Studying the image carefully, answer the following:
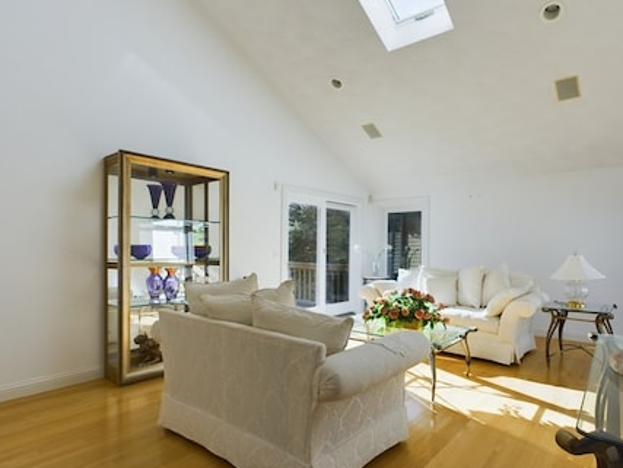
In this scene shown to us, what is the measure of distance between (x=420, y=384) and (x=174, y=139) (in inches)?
129

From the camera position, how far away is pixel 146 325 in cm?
388

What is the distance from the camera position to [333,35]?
13.2 feet

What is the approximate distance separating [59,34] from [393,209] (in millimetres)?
4811

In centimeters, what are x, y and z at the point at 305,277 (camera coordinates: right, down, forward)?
(-5, 61, 598)

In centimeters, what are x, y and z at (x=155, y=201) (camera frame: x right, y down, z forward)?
(-140, -30, 401)

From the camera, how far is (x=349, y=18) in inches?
148

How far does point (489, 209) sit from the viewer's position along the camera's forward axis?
5.56 meters

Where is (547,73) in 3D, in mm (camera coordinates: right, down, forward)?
(2187, -1483, 3559)

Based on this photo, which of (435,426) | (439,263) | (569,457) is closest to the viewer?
(569,457)

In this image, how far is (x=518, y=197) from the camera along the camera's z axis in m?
5.29

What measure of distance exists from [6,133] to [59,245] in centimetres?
92

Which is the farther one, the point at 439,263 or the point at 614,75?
the point at 439,263

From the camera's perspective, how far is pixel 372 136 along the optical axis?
5397 mm

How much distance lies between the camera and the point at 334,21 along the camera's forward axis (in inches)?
152

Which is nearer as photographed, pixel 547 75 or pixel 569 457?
pixel 569 457

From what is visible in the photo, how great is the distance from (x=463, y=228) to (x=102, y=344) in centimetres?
455

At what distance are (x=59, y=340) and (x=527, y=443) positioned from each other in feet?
11.7

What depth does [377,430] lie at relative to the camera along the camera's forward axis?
2.28m

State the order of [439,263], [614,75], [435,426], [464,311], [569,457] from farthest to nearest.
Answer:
[439,263]
[464,311]
[614,75]
[435,426]
[569,457]

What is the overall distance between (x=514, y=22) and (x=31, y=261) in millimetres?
4307

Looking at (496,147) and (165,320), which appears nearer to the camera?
(165,320)

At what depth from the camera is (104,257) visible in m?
3.87
